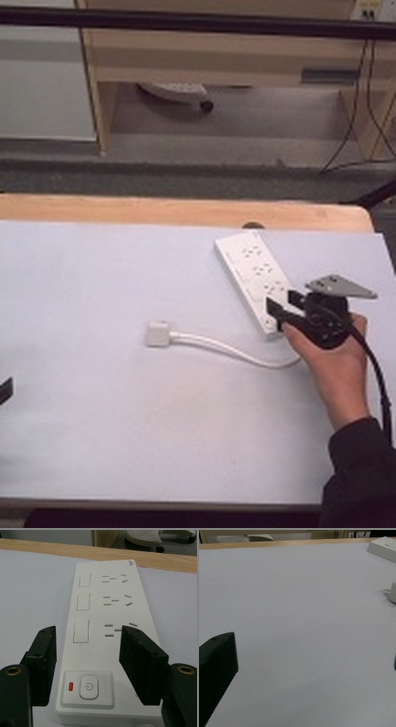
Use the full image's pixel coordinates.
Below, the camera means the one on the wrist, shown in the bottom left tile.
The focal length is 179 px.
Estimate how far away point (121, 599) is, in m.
0.198
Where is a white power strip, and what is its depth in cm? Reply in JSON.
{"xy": [105, 599], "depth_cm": 20.1}
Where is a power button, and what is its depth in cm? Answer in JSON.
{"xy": [87, 687], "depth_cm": 13.3}
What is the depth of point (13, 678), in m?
0.064
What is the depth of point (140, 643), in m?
0.079
